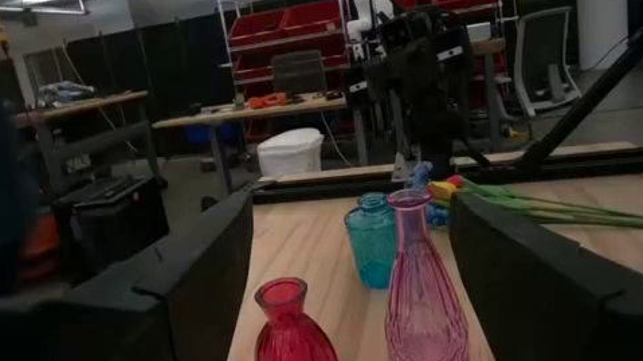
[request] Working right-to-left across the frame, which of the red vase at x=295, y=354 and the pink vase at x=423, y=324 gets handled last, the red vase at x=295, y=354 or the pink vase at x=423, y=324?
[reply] The red vase.
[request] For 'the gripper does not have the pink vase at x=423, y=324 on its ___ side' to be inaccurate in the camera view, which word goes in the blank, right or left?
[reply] Right.
